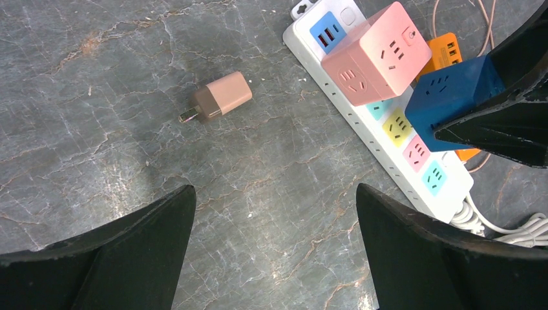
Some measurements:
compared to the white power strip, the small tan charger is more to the left in this shot.
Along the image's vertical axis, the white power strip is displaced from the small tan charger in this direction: down.
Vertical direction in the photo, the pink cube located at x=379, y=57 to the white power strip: down.
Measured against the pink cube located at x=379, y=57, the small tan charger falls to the left in the image.
